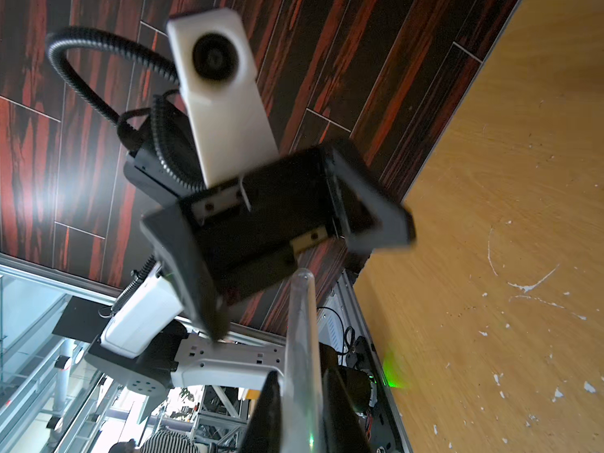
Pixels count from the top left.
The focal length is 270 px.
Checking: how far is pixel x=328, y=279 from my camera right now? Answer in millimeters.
Roughly 805 millimeters.

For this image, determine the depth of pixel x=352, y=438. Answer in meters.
Roughly 0.065 meters.

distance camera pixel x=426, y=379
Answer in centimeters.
Roughly 40.3 centimeters.

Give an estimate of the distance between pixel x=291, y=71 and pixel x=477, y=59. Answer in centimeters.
Roughly 37.9 centimeters.

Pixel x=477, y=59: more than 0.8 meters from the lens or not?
No.

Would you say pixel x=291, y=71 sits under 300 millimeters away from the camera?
No.

